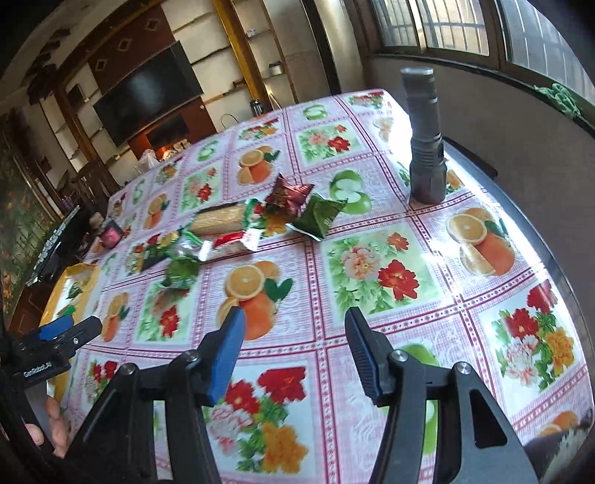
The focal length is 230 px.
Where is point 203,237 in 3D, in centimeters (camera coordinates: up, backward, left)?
(2.0, -30.3, 12.7)

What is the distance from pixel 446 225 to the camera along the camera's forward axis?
0.21 m

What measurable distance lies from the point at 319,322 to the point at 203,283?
14.5 centimetres

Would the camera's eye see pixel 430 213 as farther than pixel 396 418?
Yes

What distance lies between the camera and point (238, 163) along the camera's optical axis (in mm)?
381

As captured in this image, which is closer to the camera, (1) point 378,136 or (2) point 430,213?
(2) point 430,213

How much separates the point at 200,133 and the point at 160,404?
254.2 cm

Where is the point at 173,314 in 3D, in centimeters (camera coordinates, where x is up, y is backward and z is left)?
(-7.3, -23.3, 14.1)

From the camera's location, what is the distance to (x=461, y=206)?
0.21m

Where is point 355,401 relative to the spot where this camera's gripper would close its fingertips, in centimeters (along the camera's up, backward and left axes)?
(-6.9, -0.4, -4.2)

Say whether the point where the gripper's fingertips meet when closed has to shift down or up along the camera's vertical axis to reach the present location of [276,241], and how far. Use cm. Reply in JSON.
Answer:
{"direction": "up", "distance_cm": 4.8}

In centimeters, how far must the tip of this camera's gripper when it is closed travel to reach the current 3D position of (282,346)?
6.6

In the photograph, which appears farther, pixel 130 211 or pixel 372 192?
pixel 130 211

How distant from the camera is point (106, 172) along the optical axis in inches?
77.28

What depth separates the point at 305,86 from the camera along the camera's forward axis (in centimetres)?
173.0

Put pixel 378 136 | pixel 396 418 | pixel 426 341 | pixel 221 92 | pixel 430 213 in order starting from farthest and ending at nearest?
pixel 221 92, pixel 378 136, pixel 430 213, pixel 426 341, pixel 396 418

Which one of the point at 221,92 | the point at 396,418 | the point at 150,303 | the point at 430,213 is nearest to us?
the point at 396,418

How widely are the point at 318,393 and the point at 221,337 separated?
0.328 ft

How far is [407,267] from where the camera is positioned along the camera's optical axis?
192mm

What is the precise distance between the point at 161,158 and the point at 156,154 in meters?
0.16

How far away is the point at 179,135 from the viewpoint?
2.04 metres

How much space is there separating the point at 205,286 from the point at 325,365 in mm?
160

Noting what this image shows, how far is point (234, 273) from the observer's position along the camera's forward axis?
24.7cm

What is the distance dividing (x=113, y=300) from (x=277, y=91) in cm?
220.7

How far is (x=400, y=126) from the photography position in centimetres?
32.4

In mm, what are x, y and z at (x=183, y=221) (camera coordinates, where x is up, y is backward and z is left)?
(53, -361, 192)

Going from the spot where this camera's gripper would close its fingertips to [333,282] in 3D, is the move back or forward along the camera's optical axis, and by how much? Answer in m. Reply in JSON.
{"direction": "forward", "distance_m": 0.077}
